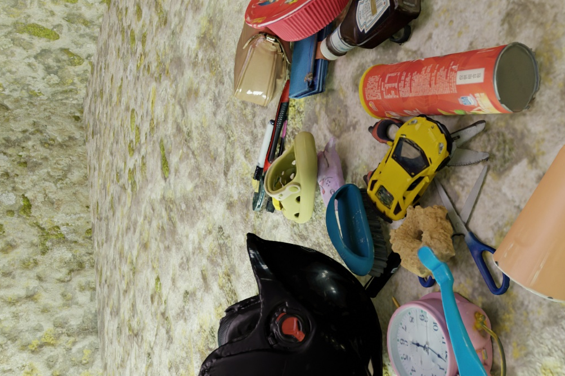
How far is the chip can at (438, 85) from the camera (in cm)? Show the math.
Opposite edges: (360, 102), (538, 73)
True size parallel to the image plane ≈ 20.6 cm
Size in the image = √((538 - 360)² + (102 - 73)²) = 180 px
Focal length ≈ 520 px
Distance from the camera = focal length × true size / size in the image = 520 × 20.6 / 180 = 59.5 cm
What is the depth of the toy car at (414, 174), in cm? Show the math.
Opposite edges: (391, 118), (391, 222)
True size parallel to the image plane ≈ 12.4 cm
Size in the image = 222 - 118 = 104 px
Distance from the camera = focal length × true size / size in the image = 520 × 12.4 / 104 = 62.0 cm
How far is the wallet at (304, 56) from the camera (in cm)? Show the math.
Opposite edges: (332, 23), (290, 98)
True size parallel to the image plane ≈ 14.2 cm
Size in the image = √((332 - 290)² + (98 - 23)²) = 86 px
Distance from the camera = focal length × true size / size in the image = 520 × 14.2 / 86 = 85.9 cm
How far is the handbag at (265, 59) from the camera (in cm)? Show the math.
Opposite edges: (268, 30), (245, 101)
True size parallel to the image plane ≈ 13.2 cm
Size in the image = √((268 - 245)² + (101 - 30)²) = 75 px
Distance from the camera = focal length × true size / size in the image = 520 × 13.2 / 75 = 91.5 cm
